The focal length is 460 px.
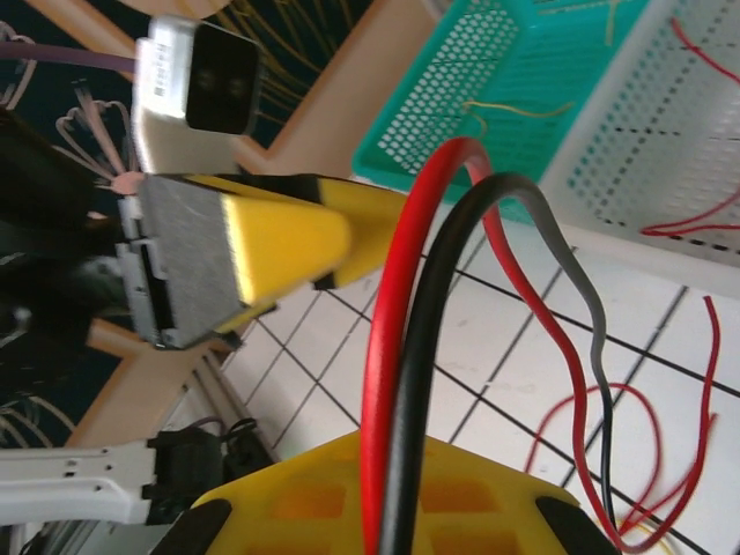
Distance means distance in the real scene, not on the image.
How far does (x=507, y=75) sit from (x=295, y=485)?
638 mm

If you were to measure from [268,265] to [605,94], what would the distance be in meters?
0.336

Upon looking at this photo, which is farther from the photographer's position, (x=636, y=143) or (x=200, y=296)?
(x=636, y=143)

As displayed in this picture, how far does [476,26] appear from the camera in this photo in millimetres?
582

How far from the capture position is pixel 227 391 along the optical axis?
681 millimetres

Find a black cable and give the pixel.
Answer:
(437, 289)

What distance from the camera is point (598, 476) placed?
0.331 metres

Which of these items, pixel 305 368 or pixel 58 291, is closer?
pixel 58 291

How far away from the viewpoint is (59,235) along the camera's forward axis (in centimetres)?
21.0

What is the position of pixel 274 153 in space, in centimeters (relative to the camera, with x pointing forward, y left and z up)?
(73.0, 15.2, 20.7)

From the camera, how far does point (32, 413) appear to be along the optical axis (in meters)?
0.654

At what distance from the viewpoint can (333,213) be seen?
14.4cm

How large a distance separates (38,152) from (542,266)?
397 mm

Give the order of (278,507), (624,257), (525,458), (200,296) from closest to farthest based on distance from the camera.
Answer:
(278,507), (200,296), (624,257), (525,458)

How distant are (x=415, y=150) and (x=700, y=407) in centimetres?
40.6

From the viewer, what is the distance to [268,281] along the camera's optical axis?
0.139m

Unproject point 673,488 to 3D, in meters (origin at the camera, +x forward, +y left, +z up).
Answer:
(0.301, -0.202, -0.137)

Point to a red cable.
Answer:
(387, 301)

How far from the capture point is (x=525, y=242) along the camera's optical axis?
0.467 meters
